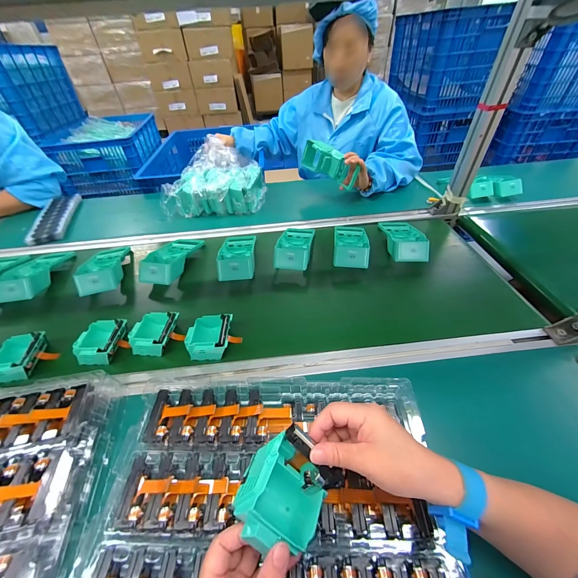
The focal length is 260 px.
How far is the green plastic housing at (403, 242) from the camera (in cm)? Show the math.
Edge pixels: (378, 224), (428, 261)
Actual span ≈ 16.1 cm
Span in pixels = √((428 - 378)² + (261 - 224)²) = 62 px
Depth = focal length × actual span / span in pixels = 260 × 16.1 / 62 = 67.5 cm
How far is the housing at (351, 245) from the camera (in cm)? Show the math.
Edge pixels: (351, 226), (351, 268)
Actual span ≈ 10.5 cm
Span in pixels = 268 - 226 = 42 px
Depth = focal length × actual span / span in pixels = 260 × 10.5 / 42 = 65.0 cm
